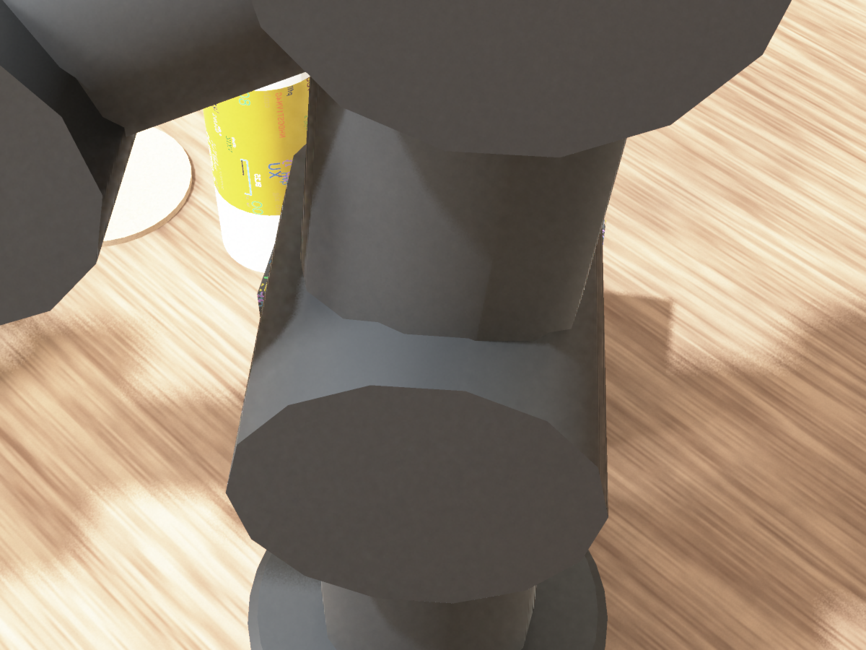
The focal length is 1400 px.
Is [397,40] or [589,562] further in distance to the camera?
[589,562]

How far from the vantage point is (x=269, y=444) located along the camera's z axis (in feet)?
1.194

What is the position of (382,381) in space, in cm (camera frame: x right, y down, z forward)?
(-1.2, 1.4, 34.3)

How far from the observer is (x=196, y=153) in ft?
2.452

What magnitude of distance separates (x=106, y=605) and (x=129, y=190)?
9.52 inches

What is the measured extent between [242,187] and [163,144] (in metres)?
0.116

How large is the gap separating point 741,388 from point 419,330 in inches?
12.86

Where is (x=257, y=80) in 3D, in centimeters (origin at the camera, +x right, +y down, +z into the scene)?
(-4.0, -5.5, 31.6)

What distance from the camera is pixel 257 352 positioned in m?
0.385

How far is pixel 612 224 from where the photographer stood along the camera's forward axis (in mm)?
714

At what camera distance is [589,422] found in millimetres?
368

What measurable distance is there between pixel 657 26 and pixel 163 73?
0.112 meters

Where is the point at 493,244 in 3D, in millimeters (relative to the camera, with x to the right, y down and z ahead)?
(14, -19, 327)

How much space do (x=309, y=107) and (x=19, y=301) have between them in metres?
0.087

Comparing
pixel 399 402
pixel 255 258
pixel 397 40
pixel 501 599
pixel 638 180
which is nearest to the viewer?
pixel 397 40

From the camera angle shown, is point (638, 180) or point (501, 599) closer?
point (501, 599)

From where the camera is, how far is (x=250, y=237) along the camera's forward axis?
67.3 centimetres

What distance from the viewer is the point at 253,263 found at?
687mm

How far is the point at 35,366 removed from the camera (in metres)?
0.649

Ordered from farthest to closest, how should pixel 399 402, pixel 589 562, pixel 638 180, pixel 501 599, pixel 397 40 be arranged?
pixel 638 180 → pixel 589 562 → pixel 501 599 → pixel 399 402 → pixel 397 40

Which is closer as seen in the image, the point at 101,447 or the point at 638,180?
the point at 101,447

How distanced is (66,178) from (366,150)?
0.067 meters

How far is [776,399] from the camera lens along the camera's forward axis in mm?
640
